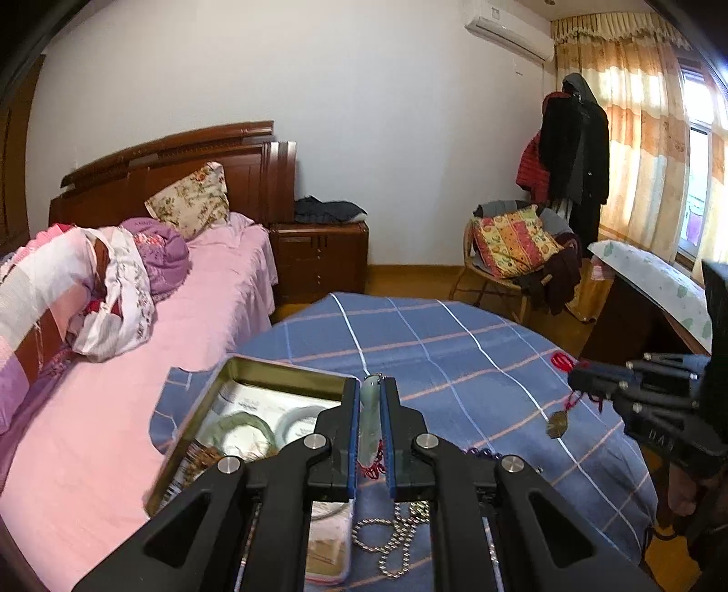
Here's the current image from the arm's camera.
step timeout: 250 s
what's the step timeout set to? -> 250 s
How far into the scene is the blue checked tablecloth near (x=455, y=346), counting from the camera? Tell me briefly. -> I'd say 0.402 m.
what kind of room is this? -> It's a bedroom.
Need to know if the pale green jade pendant near (x=371, y=421) is further from the camera than the surface at (x=436, y=319). -> No.
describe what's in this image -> A black gripper holds a pale piece above a cloth-covered table with an open box and beaded jewelry, while another black gripper dangles a pendant on a red cord at the right.
Work out how far the surface at (x=516, y=369) is from the blue checked tablecloth near (x=455, y=346). Tell me briefly. -> Roughly 0.100 m in a straight line.
